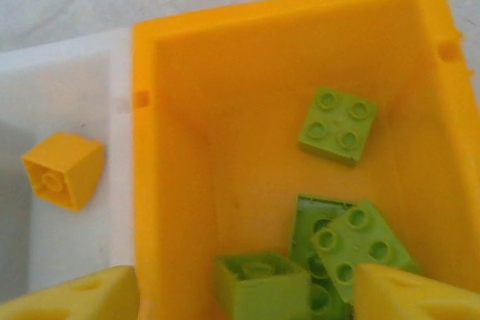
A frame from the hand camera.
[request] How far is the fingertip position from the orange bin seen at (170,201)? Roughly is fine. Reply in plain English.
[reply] Roughly 6 centimetres.
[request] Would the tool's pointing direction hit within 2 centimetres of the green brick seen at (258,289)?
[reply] No
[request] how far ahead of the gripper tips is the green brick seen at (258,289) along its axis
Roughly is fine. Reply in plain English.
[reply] Close to 3 centimetres.
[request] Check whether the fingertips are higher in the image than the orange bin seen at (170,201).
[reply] No.
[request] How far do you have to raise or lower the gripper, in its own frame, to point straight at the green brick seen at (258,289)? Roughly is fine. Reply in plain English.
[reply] It's 4 centimetres down.
